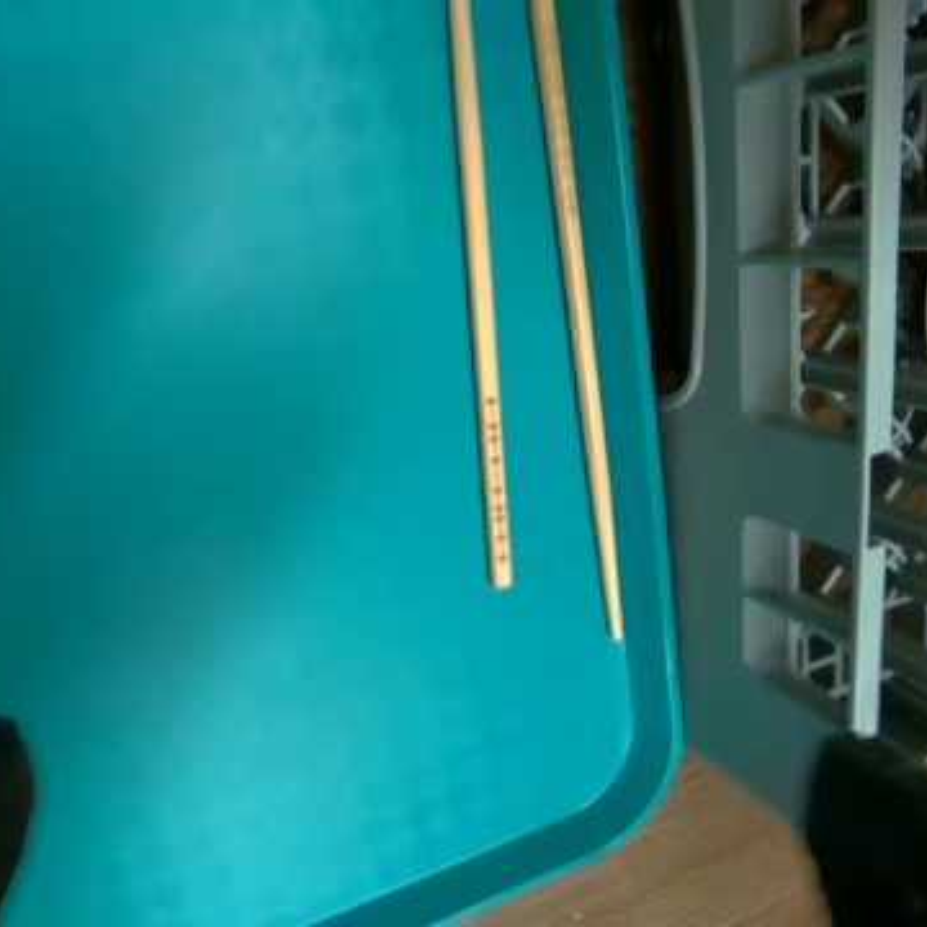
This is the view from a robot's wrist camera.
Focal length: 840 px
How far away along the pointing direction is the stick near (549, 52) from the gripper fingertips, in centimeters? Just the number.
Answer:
23.1
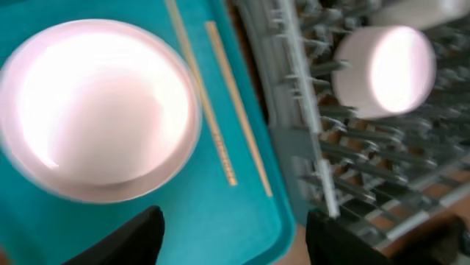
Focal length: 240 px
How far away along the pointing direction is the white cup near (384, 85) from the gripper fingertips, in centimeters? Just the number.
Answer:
18.7
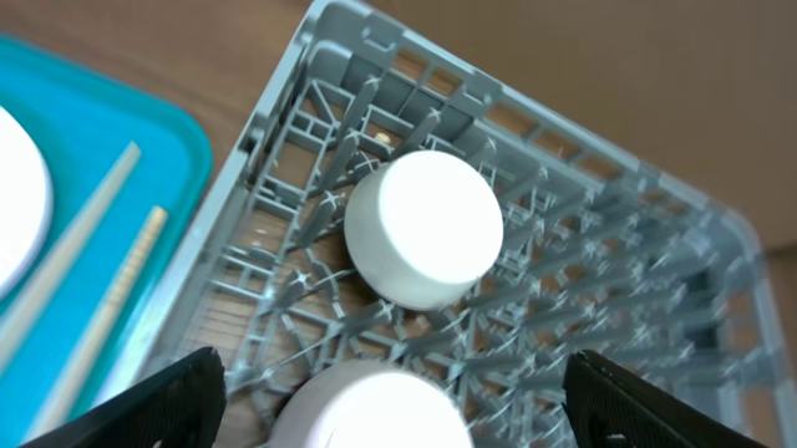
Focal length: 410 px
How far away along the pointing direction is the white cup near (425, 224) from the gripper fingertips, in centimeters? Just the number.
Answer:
16.5
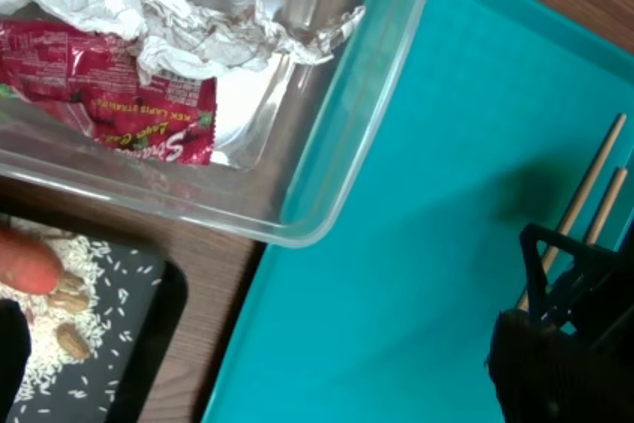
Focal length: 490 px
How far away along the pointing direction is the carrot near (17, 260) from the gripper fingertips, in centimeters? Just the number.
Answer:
14.5
